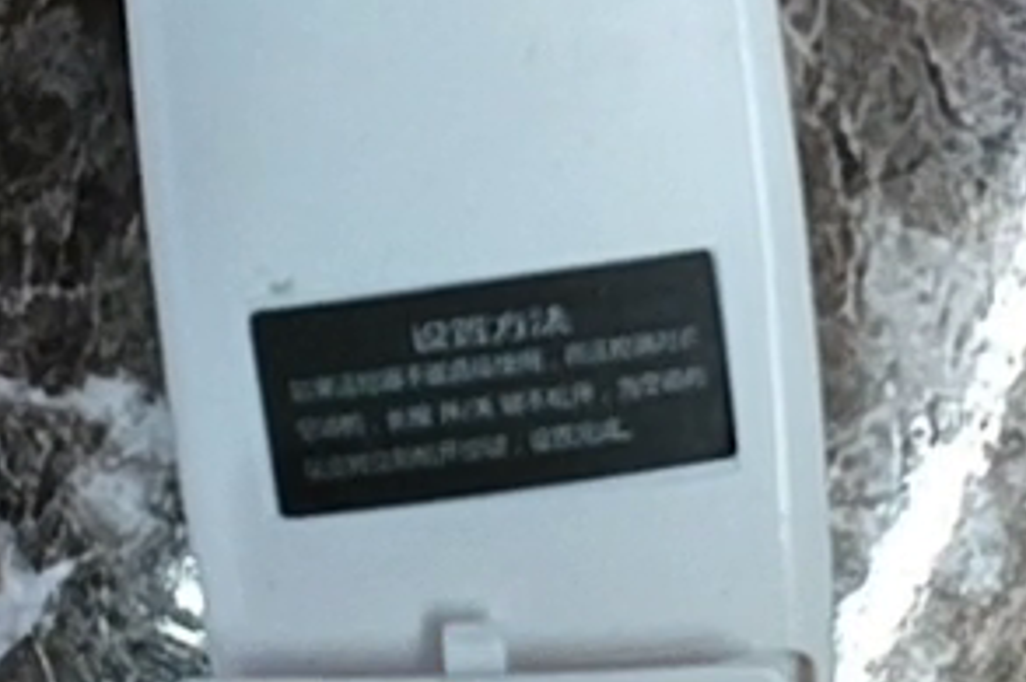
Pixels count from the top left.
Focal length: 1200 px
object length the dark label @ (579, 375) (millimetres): 36
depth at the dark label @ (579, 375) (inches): 3.6
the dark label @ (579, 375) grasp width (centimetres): 1.6
